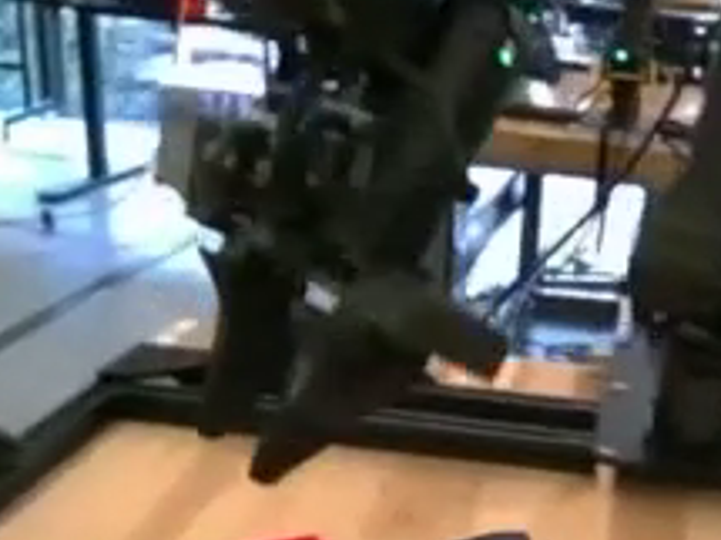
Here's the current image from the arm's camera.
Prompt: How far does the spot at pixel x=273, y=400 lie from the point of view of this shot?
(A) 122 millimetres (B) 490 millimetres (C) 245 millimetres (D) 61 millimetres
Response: (B) 490 millimetres

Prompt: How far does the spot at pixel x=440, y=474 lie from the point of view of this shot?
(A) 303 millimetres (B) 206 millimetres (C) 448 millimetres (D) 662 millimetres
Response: (D) 662 millimetres

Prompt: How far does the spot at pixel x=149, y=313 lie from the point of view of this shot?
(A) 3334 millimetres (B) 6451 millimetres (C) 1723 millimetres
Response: (A) 3334 millimetres

